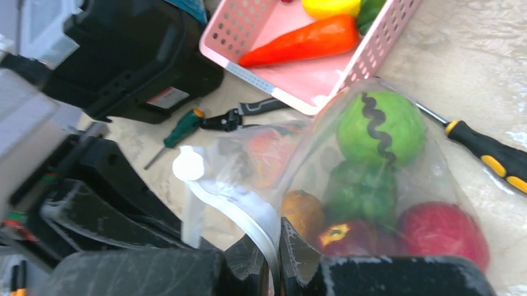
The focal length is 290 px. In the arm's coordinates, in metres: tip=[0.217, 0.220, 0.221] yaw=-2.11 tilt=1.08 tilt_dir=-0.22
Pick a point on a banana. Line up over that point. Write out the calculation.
Banana: pixel (325, 7)
Spot straight below the gripper: (371, 222)
Offset right in the image ~ -0.021 m
Offset up in the image ~ 0.257 m
Image right, in the arm's axes = (cos(yaw), sin(yaw)) = (cos(-2.11), sin(-2.11)) = (-0.513, -0.858)
Image up, in the arm's axes = (-sin(yaw), cos(yaw)) = (0.858, -0.513)
Move = offset right * image right + offset up * image up = -0.021 * (-0.513, -0.858) + 0.257 * (0.858, -0.513) = (0.231, -0.114) m
Target = tip + move = (0.217, 0.220) + (0.231, -0.114) = (0.448, 0.106) m
Length of the move = sqrt(0.231**2 + (-0.114)**2) = 0.258 m
Lined up to begin with (within 0.02 m)? 0.258 >= 0.02, so no
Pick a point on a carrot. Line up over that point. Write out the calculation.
Carrot: pixel (326, 38)
Spot straight below the gripper: (371, 222)
Offset right in the image ~ -0.021 m
Offset up in the image ~ 0.210 m
Image right, in the arm's axes = (cos(yaw), sin(yaw)) = (cos(-2.11), sin(-2.11)) = (-0.513, -0.858)
Image up, in the arm's axes = (-sin(yaw), cos(yaw)) = (0.858, -0.513)
Move = offset right * image right + offset up * image up = -0.021 * (-0.513, -0.858) + 0.210 * (0.858, -0.513) = (0.191, -0.090) m
Target = tip + move = (0.217, 0.220) + (0.191, -0.090) = (0.408, 0.130) m
Length of the move = sqrt(0.191**2 + (-0.090)**2) = 0.211 m
Lined up to begin with (within 0.02 m)? 0.211 >= 0.02, so no
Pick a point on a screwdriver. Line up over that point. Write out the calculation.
Screwdriver: pixel (187, 126)
Spot straight below the gripper: (371, 222)
Offset right in the image ~ -0.264 m
Offset up in the image ~ 0.152 m
Image right, in the arm's axes = (cos(yaw), sin(yaw)) = (cos(-2.11), sin(-2.11)) = (-0.513, -0.858)
Image up, in the arm's axes = (-sin(yaw), cos(yaw)) = (0.858, -0.513)
Move = offset right * image right + offset up * image up = -0.264 * (-0.513, -0.858) + 0.152 * (0.858, -0.513) = (0.266, 0.149) m
Target = tip + move = (0.217, 0.220) + (0.266, 0.149) = (0.483, 0.369) m
Length of the move = sqrt(0.266**2 + 0.149**2) = 0.305 m
Lined up to begin with (within 0.02 m)? 0.305 >= 0.02, so no
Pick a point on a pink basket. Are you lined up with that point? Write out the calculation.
Pink basket: pixel (253, 18)
Spot straight below the gripper: (371, 222)
Offset right in the image ~ -0.131 m
Offset up in the image ~ 0.289 m
Image right, in the arm's axes = (cos(yaw), sin(yaw)) = (cos(-2.11), sin(-2.11)) = (-0.513, -0.858)
Image up, in the arm's axes = (-sin(yaw), cos(yaw)) = (0.858, -0.513)
Move = offset right * image right + offset up * image up = -0.131 * (-0.513, -0.858) + 0.289 * (0.858, -0.513) = (0.315, -0.036) m
Target = tip + move = (0.217, 0.220) + (0.315, -0.036) = (0.532, 0.184) m
Length of the move = sqrt(0.315**2 + (-0.036)**2) = 0.317 m
Lined up (within 0.02 m)? 0.317 >= 0.02, so no
